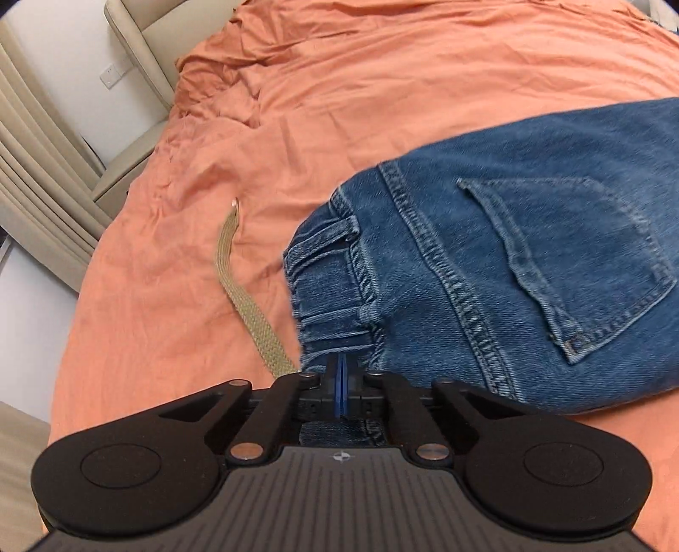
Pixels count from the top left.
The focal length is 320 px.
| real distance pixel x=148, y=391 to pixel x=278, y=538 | 21.1cm |
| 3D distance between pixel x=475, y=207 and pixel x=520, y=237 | 3.5cm |
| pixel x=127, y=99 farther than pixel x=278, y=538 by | 92.6cm |
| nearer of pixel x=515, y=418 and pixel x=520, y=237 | pixel x=515, y=418 |
